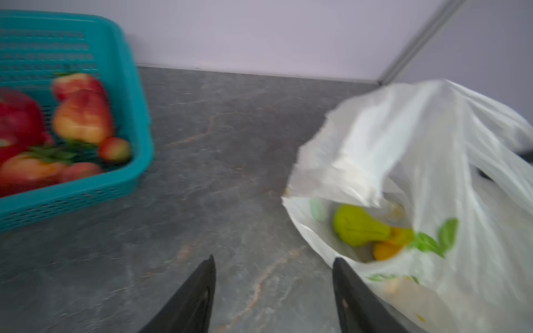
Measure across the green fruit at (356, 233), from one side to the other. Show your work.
Actual size ~ 5.6 cm
Opposite edges: (349, 244), (369, 215)
Size in the image = sqrt((369 - 349)**2 + (244 - 215)**2) = 35 px
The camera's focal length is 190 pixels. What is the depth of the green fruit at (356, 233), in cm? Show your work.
Distance from the camera = focal length * actual size / size in the image = 190 * 5.6 / 35 = 30.4 cm
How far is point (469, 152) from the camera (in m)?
0.195
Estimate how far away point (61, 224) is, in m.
0.233
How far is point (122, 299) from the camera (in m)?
0.218
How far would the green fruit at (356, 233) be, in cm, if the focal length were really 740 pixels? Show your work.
Distance from the camera = focal length * actual size / size in the image = 740 * 5.6 / 35 = 118.4 cm
